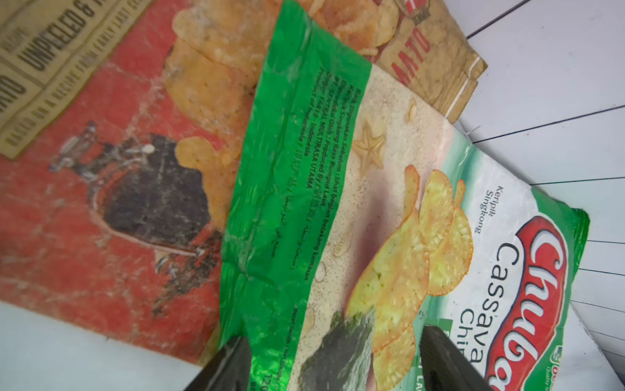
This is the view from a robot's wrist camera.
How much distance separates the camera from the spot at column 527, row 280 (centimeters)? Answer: 18.2
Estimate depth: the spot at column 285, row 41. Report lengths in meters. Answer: 0.094
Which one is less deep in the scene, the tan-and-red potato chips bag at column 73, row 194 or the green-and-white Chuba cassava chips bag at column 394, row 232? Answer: tan-and-red potato chips bag
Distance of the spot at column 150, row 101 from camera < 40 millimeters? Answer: No
